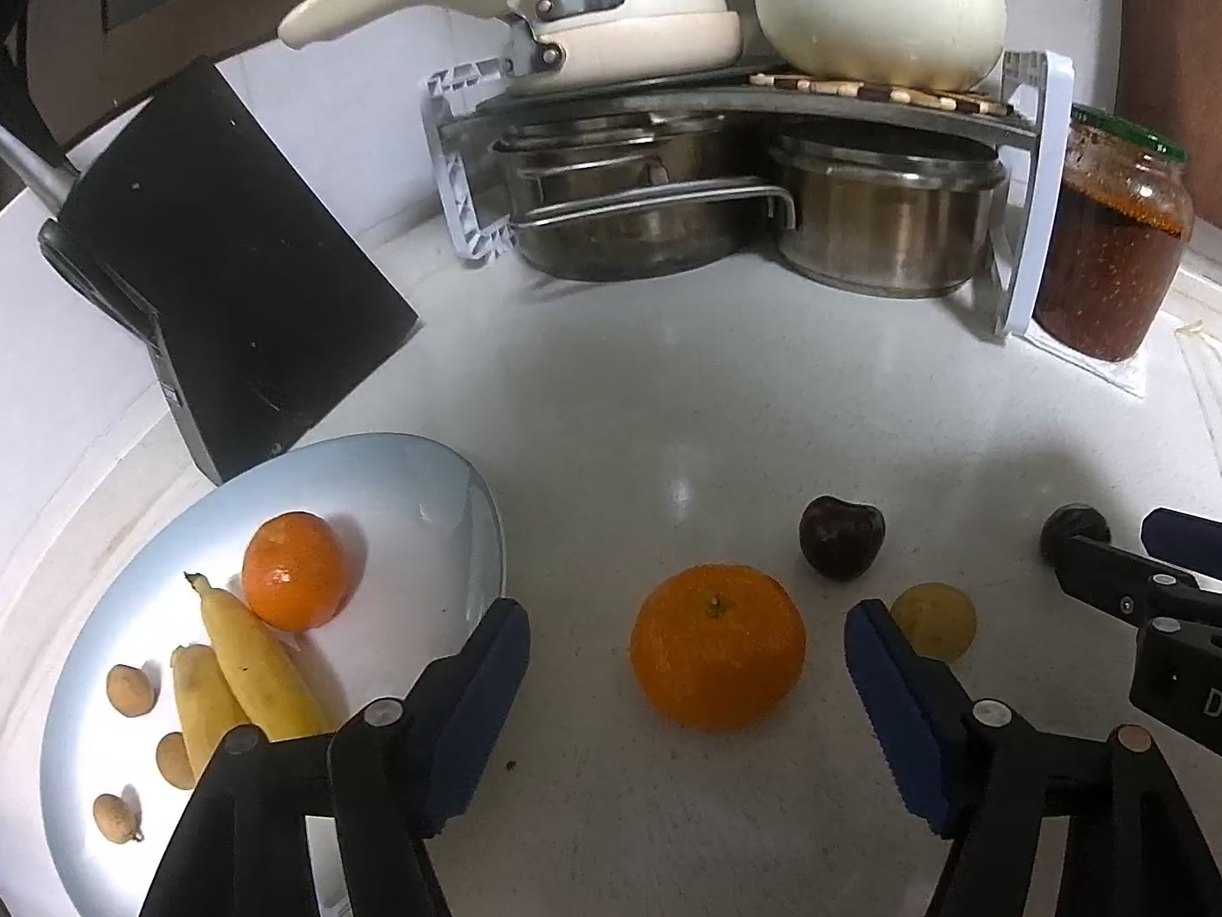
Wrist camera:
The orange at [719, 632]: how wide? Round it.
Answer: Just about 5cm.
Need depth of the jar at [1118, 237] from the camera. Round it.
Answer: It's about 20cm away.
